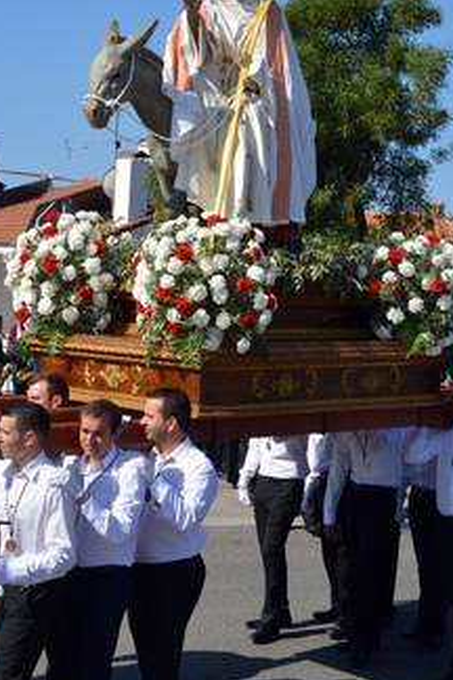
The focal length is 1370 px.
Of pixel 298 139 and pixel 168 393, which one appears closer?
pixel 168 393

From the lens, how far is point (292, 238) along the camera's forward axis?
26.8 ft

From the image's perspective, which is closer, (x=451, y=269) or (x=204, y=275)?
(x=204, y=275)

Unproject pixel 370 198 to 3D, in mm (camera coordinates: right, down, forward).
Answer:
(2406, -2374, 23001)

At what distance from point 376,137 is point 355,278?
49.3 ft

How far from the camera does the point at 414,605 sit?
33.4 ft

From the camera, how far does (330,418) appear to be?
7336 mm

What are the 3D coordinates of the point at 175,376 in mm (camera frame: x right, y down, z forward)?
(-251, 179, 6682)

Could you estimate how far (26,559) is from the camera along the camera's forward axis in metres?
5.63

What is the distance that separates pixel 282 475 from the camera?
30.1 ft

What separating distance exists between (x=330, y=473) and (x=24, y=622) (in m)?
3.80

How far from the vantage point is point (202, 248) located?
670cm

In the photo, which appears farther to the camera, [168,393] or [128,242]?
[128,242]

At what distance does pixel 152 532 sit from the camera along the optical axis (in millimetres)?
6250

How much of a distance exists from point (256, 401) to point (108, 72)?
1928mm

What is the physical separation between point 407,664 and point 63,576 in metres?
3.36

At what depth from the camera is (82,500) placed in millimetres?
5920

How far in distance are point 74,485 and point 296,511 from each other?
11.5 ft

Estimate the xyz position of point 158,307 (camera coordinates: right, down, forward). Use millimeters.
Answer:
(-331, -158, 6644)

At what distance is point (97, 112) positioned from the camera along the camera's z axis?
7161 mm

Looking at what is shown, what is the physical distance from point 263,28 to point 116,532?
11.4 feet
